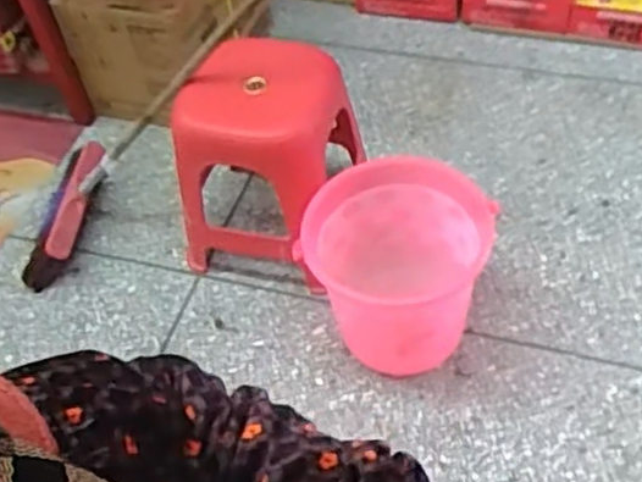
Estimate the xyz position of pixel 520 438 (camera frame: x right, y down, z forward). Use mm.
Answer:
(359, 355, 1520)

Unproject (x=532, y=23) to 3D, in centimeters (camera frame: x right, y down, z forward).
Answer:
(54.4, -55.8, 217.0)

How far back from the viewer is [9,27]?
1.870m

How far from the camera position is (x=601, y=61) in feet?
6.957

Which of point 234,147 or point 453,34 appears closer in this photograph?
point 234,147

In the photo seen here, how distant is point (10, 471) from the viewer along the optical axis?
10.19 inches

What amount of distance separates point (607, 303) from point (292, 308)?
0.623 meters

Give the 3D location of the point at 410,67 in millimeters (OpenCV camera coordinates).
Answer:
(227, -437, 2141)

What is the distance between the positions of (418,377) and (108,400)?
4.292ft

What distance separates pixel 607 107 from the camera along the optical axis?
6.598ft

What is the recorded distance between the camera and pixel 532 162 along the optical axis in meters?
1.930

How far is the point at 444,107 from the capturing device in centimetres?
204.6

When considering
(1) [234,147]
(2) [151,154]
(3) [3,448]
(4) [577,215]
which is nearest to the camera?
(3) [3,448]

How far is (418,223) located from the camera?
1.568 meters

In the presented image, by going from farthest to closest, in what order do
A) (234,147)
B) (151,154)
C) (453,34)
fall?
(453,34) → (151,154) → (234,147)

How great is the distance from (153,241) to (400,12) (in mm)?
931

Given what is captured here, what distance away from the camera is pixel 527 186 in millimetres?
1865

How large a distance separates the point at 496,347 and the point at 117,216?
0.883 meters

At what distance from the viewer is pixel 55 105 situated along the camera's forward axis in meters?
2.183

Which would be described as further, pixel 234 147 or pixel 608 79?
pixel 608 79

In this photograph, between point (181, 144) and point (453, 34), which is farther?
point (453, 34)

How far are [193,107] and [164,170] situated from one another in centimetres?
48.5

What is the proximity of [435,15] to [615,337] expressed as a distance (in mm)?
1034
